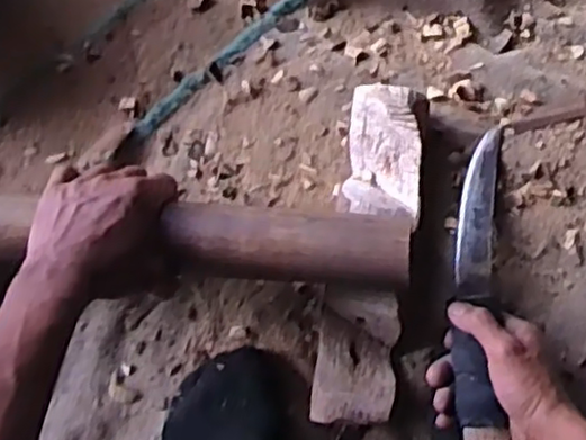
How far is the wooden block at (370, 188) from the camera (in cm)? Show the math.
Edge pixels: (393, 84), (352, 425)
Actual span ≈ 31.2 cm
Span in pixels = sqrt((393 - 352)^2 + (425 - 84)^2) = 343 px
Focal length ≈ 800 px
Distance from the camera = focal length * actual span / span in pixels = 800 * 31.2 / 343 = 72.8 cm
